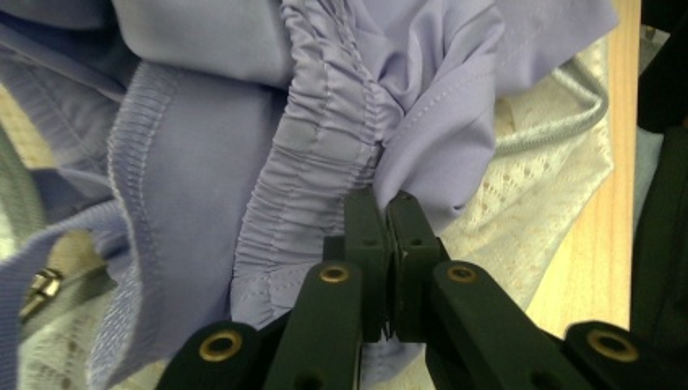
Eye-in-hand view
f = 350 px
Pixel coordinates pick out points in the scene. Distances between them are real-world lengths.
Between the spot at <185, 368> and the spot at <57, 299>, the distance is 9 centimetres.
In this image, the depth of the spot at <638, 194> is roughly 20 centimetres.
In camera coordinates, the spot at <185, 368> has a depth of 5 centimetres.
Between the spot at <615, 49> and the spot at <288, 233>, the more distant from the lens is the spot at <615, 49>.
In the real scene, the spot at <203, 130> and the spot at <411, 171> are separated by 6 centimetres, point to point.
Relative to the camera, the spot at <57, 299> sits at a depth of 11 centimetres.
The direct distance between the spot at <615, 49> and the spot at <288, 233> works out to 20 centimetres.
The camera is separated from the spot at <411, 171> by 10 centimetres.
